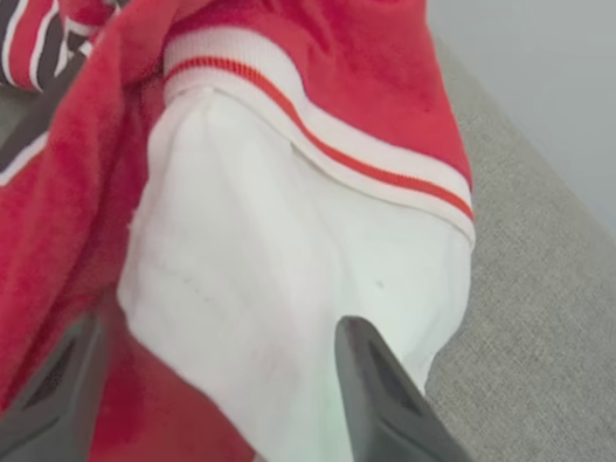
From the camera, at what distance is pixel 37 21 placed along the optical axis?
14.1cm

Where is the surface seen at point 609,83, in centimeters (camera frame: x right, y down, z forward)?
(21.5, -10.7, 46.0)

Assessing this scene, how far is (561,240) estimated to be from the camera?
0.986ft

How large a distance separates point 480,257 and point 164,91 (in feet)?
0.59

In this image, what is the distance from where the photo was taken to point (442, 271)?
15.8cm

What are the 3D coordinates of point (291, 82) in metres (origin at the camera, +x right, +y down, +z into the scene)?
(-0.004, -0.031, 0.125)

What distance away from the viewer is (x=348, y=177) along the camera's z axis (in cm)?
13.9

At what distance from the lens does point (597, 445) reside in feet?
0.81

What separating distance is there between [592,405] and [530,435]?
0.04 metres

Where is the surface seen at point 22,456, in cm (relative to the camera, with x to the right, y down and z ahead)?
(-3.7, 3.0, 7.1)

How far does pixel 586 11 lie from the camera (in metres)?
0.44

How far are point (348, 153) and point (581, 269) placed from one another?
7.90 inches

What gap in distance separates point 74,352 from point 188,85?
0.05 metres

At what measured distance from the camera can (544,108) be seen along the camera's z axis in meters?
0.49

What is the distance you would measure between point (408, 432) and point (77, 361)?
50mm

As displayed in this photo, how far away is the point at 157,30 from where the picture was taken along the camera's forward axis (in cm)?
10.6

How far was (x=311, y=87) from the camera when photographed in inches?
5.18
